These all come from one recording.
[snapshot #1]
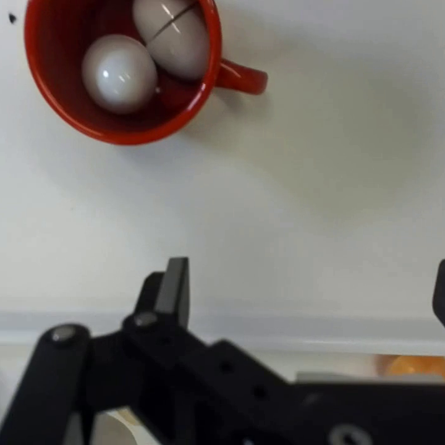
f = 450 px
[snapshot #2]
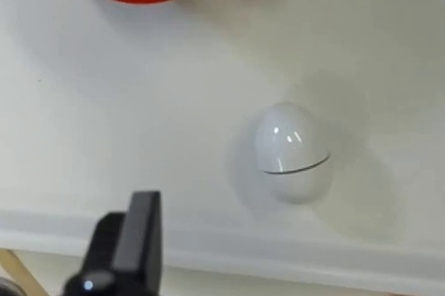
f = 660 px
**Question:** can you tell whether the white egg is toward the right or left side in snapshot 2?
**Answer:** Right

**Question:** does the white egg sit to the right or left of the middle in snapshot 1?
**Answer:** Left

